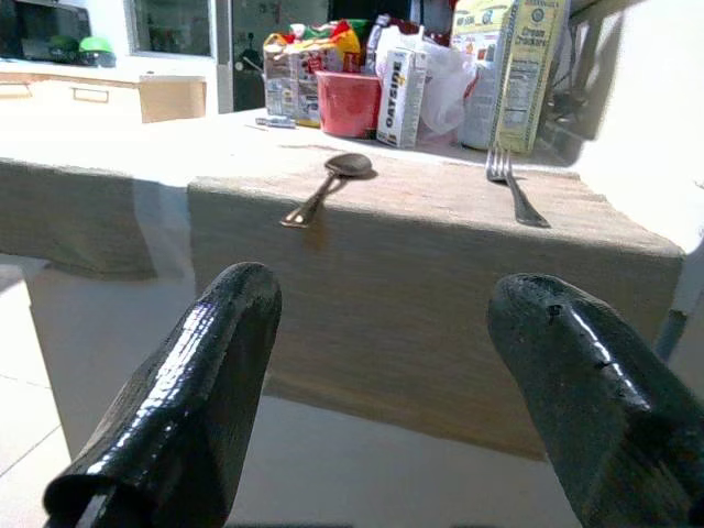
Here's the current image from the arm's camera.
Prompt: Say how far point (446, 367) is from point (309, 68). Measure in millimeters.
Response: 540 mm.

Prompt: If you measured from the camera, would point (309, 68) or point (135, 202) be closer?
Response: Point (135, 202).

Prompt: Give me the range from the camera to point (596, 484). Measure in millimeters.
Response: 66 mm.

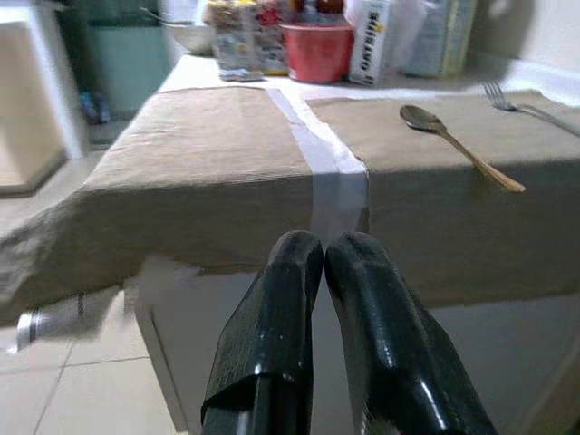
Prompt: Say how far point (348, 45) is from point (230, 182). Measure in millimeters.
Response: 393 mm.

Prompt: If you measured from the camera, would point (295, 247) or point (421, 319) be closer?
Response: Point (421, 319).

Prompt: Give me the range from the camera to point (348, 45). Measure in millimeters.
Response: 565 mm.

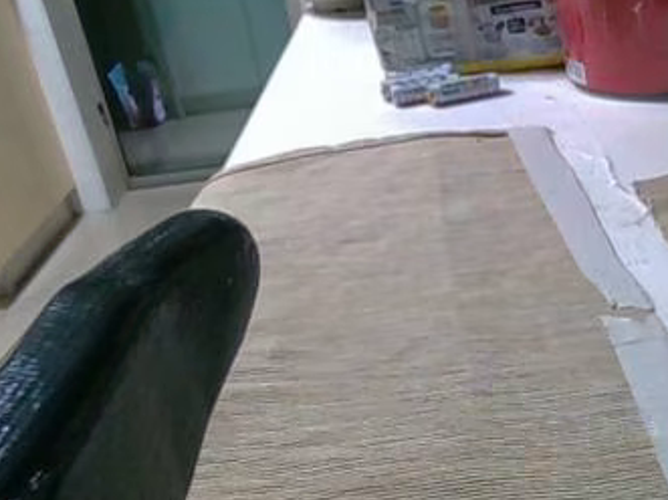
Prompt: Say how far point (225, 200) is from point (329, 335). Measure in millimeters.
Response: 148 mm.

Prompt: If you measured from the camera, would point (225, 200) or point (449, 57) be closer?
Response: Point (225, 200).

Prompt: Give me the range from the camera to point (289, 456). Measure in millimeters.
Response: 243 mm.

